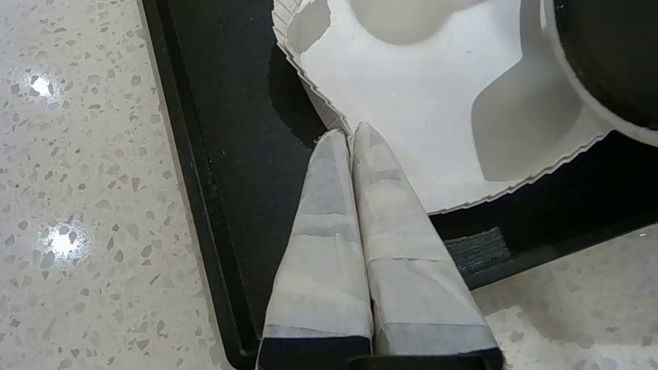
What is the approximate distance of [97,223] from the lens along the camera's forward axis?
4.94 inches

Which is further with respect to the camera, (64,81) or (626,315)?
(64,81)

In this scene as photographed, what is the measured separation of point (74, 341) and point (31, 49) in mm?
98

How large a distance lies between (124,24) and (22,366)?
0.353ft

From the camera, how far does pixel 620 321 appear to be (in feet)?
0.371

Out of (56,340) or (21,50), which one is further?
(21,50)

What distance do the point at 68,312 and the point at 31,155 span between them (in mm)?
51

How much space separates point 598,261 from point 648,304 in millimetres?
15

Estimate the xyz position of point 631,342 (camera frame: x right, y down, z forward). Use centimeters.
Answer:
(7.4, 3.9, 11.2)

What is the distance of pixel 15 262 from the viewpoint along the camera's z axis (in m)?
0.123

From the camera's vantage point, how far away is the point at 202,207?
12.3 cm

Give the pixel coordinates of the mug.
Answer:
(646,23)

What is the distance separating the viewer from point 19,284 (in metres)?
0.122

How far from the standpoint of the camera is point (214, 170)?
12.8cm

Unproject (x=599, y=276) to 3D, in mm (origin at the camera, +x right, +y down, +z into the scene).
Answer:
(69, 23, 116)

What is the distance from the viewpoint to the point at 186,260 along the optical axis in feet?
0.400

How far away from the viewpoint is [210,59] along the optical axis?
0.136 meters
